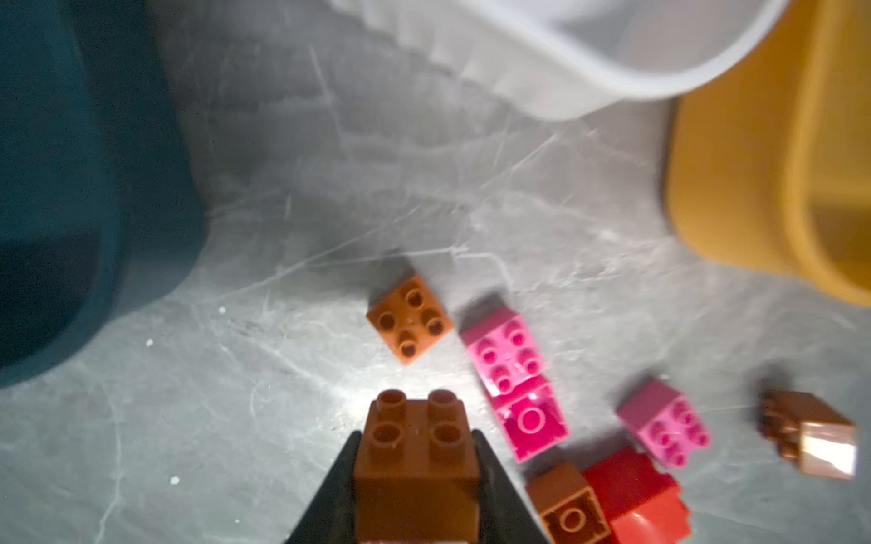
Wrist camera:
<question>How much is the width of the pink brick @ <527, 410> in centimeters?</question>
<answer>~3.1 cm</answer>
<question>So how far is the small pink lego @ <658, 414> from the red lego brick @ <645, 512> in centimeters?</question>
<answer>~4.8 cm</answer>
